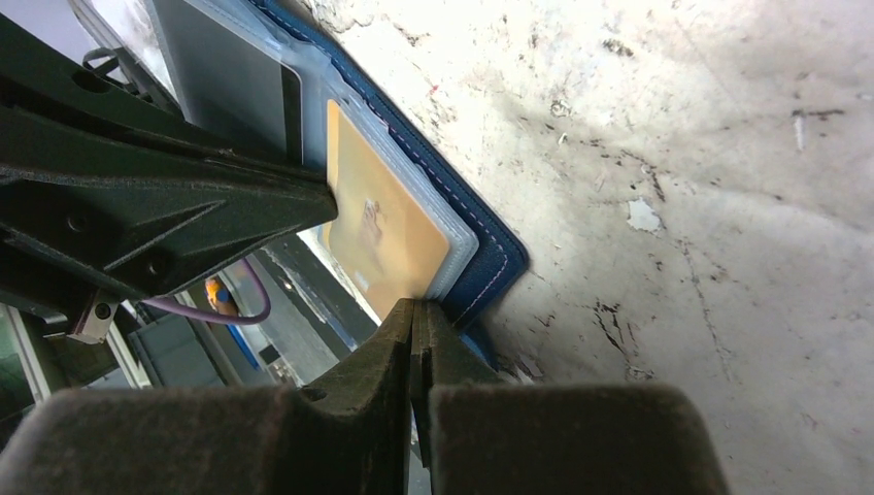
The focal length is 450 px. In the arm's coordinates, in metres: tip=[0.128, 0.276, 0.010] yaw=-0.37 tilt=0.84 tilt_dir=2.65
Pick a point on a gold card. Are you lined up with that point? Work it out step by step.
Gold card: at (383, 239)
Where the gripper would land if it went straight down: (433, 295)
Gap right in the picture ≈ -0.016 m
Gap up in the picture ≈ 0.019 m
Picture right, in the arm's axes = (cos(yaw), sin(yaw)) = (cos(-0.37), sin(-0.37)) = (0.932, -0.362)
Picture up, in the arm's axes = (-sin(yaw), cos(yaw)) = (0.362, 0.932)
Move = gap right × picture right + gap up × picture up = -0.016 × (0.932, -0.362) + 0.019 × (0.362, 0.932) = (-0.008, 0.024) m
New position = tip + move = (0.128, 0.276) + (-0.008, 0.024) = (0.120, 0.300) m
Length of the move = √((-0.008)² + 0.024²) = 0.025 m
Lined up (within 0.02 m)? 0.025 ≥ 0.02, so no
